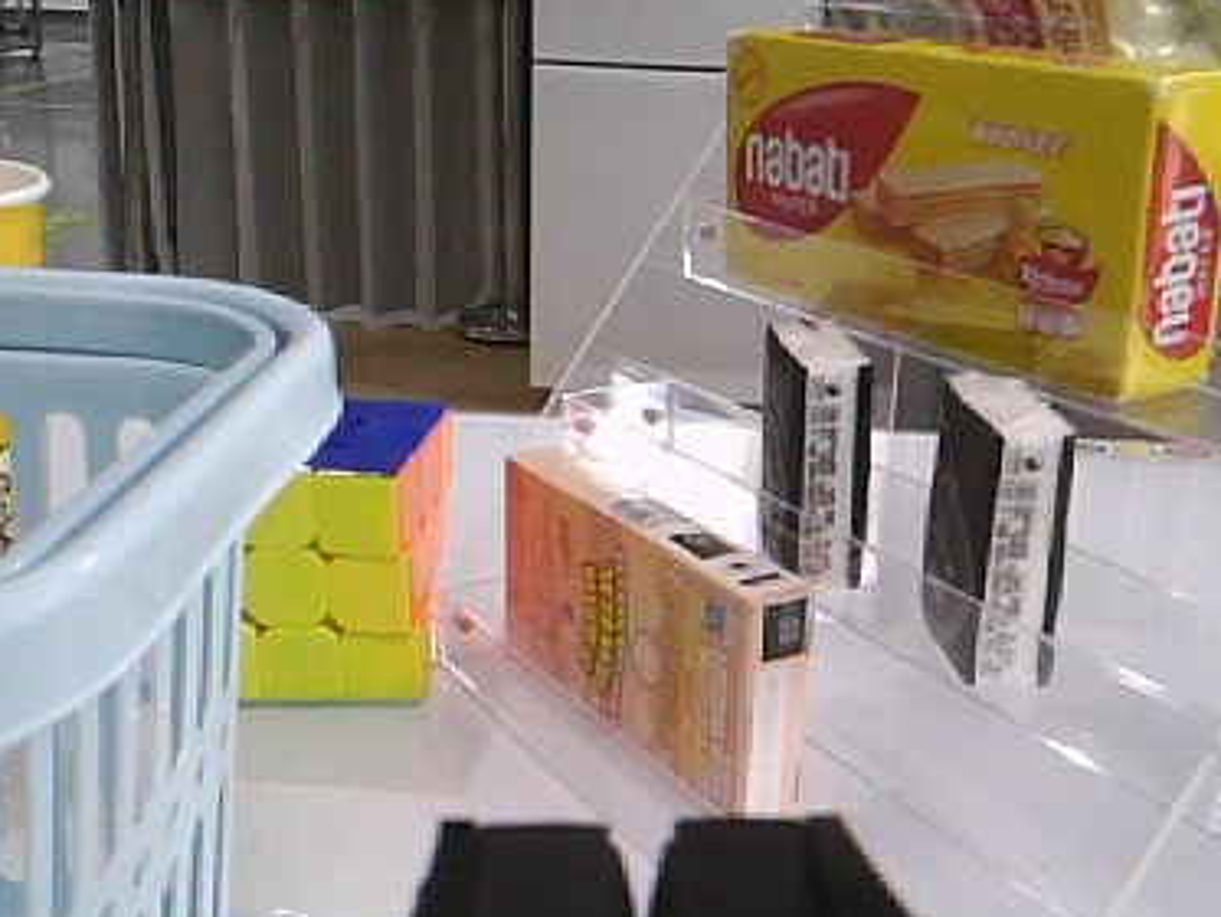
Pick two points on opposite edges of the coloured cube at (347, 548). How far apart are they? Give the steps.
True size ≈ 11.2 cm
Edges: (344, 698), (351, 400)
Size in the image = sqrt((351 - 344)^2 + (698 - 400)^2) = 298 px
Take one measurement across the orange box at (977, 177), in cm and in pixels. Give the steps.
True size ≈ 9.2 cm
Edges: (960, 353), (990, 49)
Size in the image = sqrt((990 - 960)^2 + (353 - 49)^2) = 305 px
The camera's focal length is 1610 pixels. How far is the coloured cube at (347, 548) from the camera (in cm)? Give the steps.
Depth = focal length * true size / size in the image = 1610 * 11.2 / 298 = 60.5 cm
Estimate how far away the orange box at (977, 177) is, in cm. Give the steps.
Depth = focal length * true size / size in the image = 1610 * 9.2 / 305 = 48.6 cm
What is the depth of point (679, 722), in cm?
51.0
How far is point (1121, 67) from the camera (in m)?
0.458
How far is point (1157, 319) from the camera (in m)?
0.458
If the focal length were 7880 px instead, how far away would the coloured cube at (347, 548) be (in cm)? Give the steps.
Depth = focal length * true size / size in the image = 7880 * 11.2 / 298 = 296.2 cm
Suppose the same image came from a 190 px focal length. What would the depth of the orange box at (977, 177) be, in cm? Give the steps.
Depth = focal length * true size / size in the image = 190 * 9.2 / 305 = 5.7 cm
